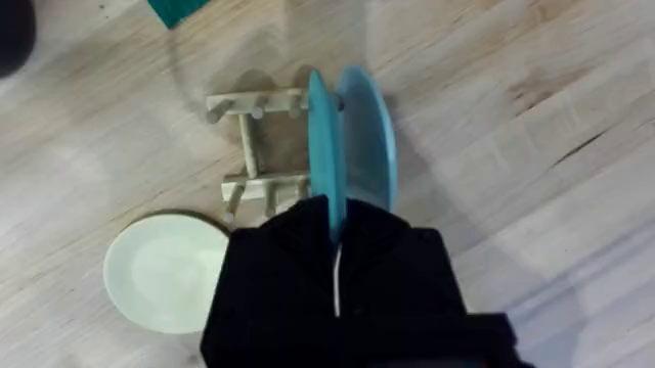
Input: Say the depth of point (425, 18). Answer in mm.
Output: 288
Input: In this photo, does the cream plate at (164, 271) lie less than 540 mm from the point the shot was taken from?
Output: Yes
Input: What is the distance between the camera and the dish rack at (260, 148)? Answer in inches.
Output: 11.9
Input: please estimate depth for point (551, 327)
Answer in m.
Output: 0.392
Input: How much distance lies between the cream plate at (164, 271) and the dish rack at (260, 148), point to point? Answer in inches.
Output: 5.4
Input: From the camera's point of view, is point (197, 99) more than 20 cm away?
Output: Yes
